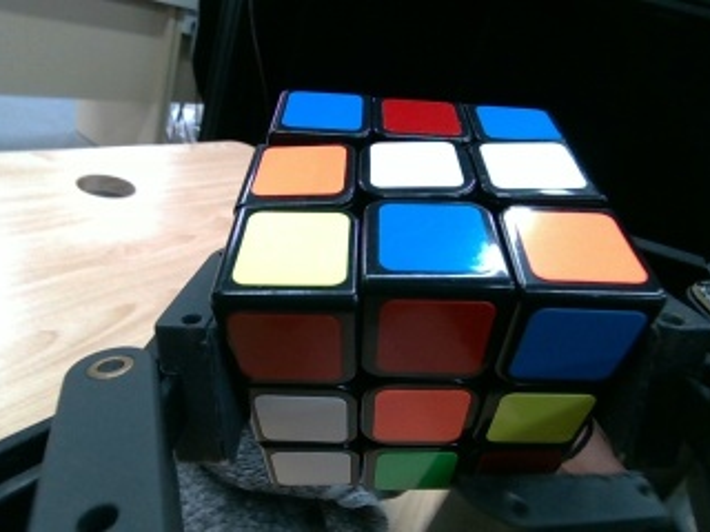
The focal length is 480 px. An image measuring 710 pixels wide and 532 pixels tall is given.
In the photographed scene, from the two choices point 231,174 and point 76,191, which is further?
point 231,174

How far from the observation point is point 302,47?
1.373 metres

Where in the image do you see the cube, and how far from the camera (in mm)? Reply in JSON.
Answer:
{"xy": [420, 256], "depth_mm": 73}

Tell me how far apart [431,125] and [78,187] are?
0.414 m

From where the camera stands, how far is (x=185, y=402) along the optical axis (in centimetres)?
7.7

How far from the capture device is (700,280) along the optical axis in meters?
0.154

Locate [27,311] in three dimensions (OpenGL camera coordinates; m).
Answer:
(-0.192, -0.027, -0.281)

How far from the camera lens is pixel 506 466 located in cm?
9.4

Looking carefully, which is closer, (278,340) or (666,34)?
(278,340)

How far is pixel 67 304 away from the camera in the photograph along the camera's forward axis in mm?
296

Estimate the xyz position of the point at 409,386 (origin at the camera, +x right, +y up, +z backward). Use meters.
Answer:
(0.009, -0.021, -0.083)

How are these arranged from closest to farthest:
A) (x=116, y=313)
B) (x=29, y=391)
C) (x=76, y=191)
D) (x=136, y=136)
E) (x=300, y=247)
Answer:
(x=300, y=247) → (x=29, y=391) → (x=116, y=313) → (x=76, y=191) → (x=136, y=136)

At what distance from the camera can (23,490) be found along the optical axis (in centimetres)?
6.2

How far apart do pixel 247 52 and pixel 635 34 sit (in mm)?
1021

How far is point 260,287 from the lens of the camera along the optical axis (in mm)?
72

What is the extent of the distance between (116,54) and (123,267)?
156.3 centimetres

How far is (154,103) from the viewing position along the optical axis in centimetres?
179.4
